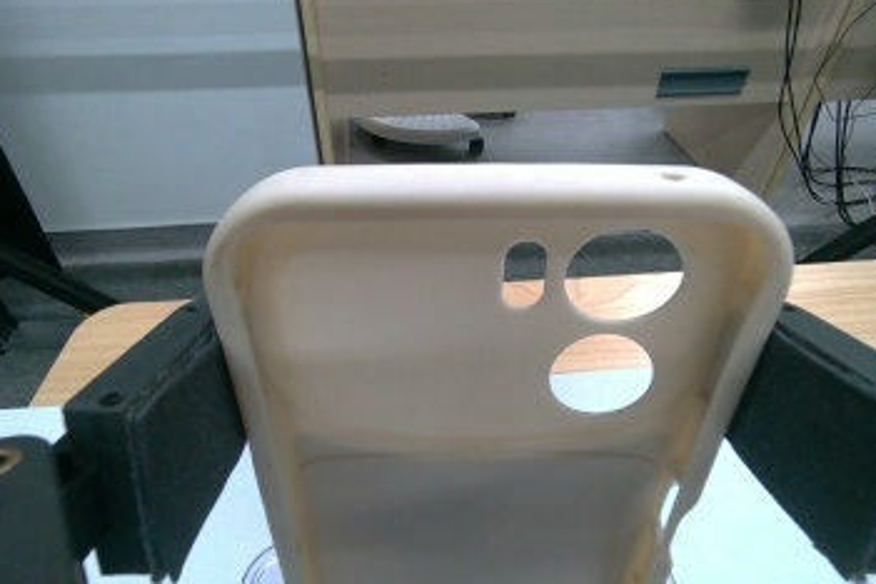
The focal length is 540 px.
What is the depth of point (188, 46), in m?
1.113
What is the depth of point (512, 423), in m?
0.090
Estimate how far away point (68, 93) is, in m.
1.154
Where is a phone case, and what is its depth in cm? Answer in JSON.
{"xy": [440, 477], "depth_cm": 9.5}
